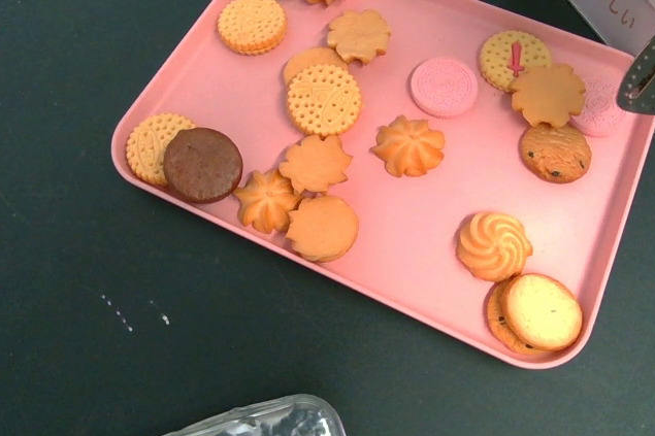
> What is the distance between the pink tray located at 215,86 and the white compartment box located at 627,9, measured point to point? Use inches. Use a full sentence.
A straight line from the pink tray located at 215,86 to the white compartment box located at 627,9 would be 10.8 inches long.
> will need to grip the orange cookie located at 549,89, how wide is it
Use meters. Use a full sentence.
The true width of the orange cookie located at 549,89 is 0.045 meters.
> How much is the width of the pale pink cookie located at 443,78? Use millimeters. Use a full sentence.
Measured across, the pale pink cookie located at 443,78 comes to 43 millimeters.
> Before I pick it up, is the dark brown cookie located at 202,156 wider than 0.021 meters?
Yes
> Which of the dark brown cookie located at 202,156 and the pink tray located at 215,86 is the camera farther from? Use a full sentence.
Between the pink tray located at 215,86 and the dark brown cookie located at 202,156, the one that lies farther from the camera is the pink tray.
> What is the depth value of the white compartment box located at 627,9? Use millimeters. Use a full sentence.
From the lens, the white compartment box located at 627,9 is about 285 millimeters away.
